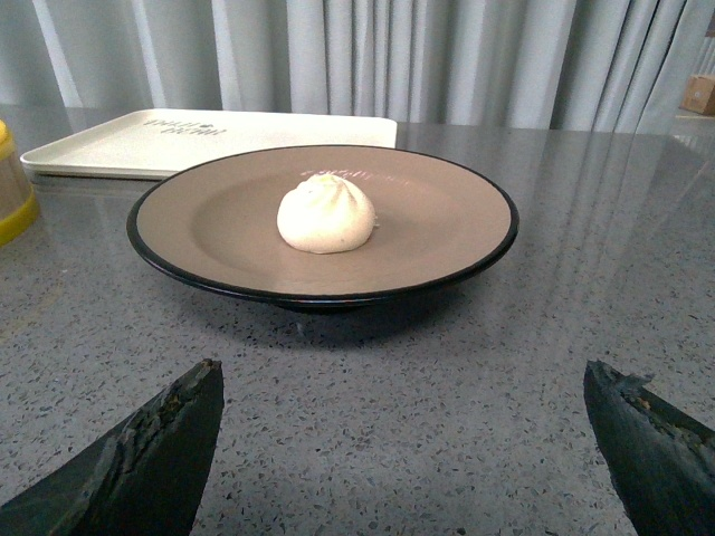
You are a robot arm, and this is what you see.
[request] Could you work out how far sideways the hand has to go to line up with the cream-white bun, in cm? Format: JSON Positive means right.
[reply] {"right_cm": -2.6}
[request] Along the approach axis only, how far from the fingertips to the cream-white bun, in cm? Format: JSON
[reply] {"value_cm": 15.4}
